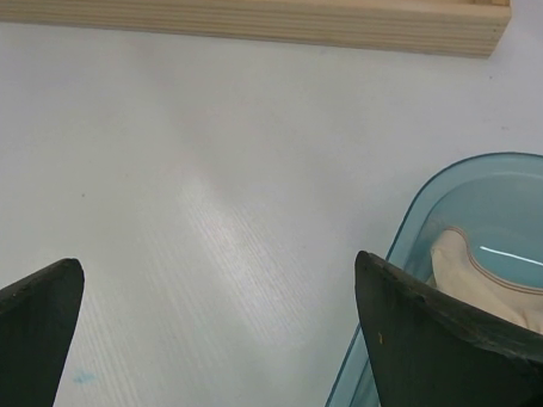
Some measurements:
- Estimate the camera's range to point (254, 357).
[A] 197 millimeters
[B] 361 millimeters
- B
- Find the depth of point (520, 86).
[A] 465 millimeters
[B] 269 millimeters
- A
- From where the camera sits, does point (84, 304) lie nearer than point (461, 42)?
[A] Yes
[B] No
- A
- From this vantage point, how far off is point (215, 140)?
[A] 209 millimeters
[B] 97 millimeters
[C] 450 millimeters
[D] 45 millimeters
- C
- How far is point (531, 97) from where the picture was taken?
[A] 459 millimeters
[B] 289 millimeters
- A
